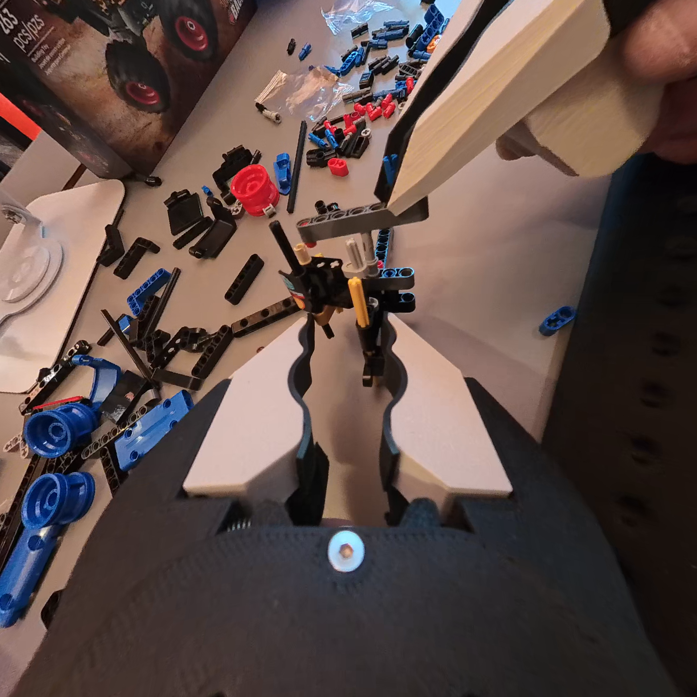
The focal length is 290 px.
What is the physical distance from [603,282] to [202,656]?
18.1cm

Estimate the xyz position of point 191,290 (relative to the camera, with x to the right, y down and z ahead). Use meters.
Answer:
(-0.123, -0.045, 0.228)

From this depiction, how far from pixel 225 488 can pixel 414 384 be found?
0.06 metres

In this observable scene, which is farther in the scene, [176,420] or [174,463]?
[176,420]

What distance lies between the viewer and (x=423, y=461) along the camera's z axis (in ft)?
0.22

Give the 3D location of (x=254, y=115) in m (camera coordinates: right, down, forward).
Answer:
(-0.090, -0.222, 0.279)

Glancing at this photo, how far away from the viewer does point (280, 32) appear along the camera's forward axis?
315 mm

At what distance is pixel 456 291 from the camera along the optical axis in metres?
0.17

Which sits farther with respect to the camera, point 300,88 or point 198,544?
point 300,88

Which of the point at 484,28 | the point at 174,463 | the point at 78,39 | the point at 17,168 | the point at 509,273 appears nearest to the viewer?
the point at 174,463

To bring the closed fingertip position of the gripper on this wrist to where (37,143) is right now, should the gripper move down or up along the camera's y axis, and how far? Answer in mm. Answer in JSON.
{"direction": "up", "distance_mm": 270}

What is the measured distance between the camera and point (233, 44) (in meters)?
0.33

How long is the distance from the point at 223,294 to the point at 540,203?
0.700ft

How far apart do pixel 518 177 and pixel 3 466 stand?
1.373ft

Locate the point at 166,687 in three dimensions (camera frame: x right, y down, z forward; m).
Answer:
(-0.023, 0.042, 0.037)

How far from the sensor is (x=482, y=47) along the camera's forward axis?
7.7cm

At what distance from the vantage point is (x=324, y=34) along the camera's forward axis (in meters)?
0.29

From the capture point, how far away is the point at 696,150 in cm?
11.2

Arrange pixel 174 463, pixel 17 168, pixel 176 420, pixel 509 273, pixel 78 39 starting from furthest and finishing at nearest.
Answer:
1. pixel 17 168
2. pixel 78 39
3. pixel 176 420
4. pixel 509 273
5. pixel 174 463

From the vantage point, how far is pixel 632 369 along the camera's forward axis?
11.5cm

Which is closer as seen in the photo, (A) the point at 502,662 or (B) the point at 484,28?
(A) the point at 502,662

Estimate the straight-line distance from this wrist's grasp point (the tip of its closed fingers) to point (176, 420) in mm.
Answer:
127

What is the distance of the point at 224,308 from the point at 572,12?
208 millimetres

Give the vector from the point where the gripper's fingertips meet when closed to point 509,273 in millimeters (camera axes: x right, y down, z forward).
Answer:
(88, -26, 9)

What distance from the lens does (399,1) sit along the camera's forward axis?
270 millimetres

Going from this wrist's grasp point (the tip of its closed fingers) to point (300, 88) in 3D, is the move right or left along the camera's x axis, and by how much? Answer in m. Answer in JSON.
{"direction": "left", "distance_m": 0.044}

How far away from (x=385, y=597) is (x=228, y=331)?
180 millimetres
